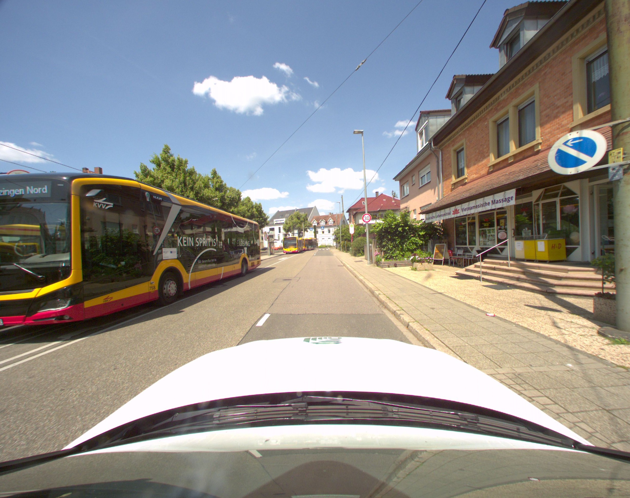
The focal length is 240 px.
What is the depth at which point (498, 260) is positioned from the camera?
8.58 m

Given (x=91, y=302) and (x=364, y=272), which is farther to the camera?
(x=364, y=272)

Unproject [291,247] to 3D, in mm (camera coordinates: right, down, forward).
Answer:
(-4808, -48, 40361)

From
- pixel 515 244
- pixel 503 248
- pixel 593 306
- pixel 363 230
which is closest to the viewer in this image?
pixel 593 306

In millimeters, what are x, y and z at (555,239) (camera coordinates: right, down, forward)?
(7118, -241, 7110)

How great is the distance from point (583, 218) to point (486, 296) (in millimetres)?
4063

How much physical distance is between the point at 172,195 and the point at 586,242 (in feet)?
40.0

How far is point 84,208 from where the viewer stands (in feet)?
14.2

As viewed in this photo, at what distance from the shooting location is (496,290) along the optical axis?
6386 millimetres

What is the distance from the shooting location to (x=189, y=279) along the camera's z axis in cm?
757

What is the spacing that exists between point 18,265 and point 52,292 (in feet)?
2.72

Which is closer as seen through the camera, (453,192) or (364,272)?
(364,272)

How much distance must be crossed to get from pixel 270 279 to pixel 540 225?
10.6 m

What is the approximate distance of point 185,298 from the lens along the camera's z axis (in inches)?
294

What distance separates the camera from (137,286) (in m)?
5.48

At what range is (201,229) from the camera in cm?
1025

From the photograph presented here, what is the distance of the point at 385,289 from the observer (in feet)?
24.7

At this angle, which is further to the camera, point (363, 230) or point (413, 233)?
point (363, 230)

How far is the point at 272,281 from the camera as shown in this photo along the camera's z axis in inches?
418

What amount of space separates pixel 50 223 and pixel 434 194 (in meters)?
17.4

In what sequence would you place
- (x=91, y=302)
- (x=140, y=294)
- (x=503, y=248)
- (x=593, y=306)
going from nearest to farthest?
1. (x=593, y=306)
2. (x=91, y=302)
3. (x=140, y=294)
4. (x=503, y=248)

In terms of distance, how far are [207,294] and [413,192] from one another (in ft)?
56.9

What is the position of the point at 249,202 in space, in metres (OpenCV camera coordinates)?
(-17.82, -11.44, 60.15)
